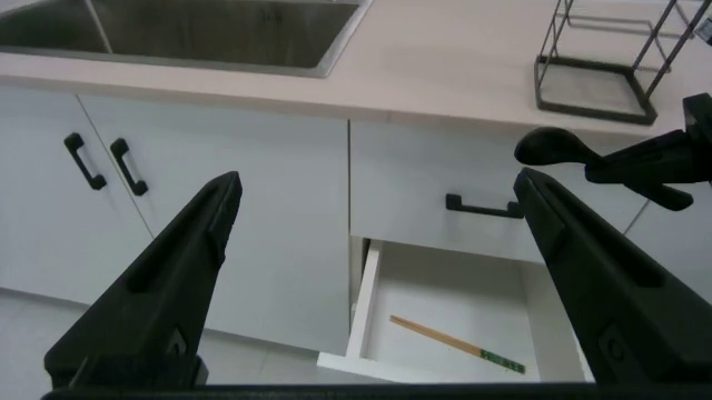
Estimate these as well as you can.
What is the range offset of point (442, 357) behind point (336, 135) (centimetres)? Digits only.
16.0
Is it point (340, 133) or point (95, 316) that's farther from the camera?
point (340, 133)
Which has the larger depth value, point (303, 321) or point (174, 63)?
point (303, 321)
